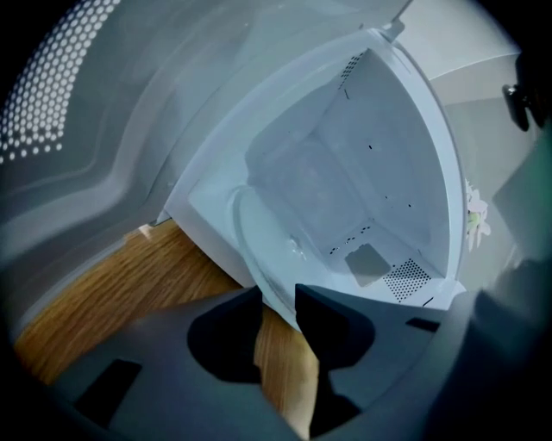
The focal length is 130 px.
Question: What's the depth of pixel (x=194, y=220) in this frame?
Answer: 8.9 cm

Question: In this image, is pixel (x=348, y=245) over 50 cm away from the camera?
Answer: No

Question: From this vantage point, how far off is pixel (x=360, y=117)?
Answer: 11.4 cm

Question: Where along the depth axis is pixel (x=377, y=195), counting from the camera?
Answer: 22.9 cm

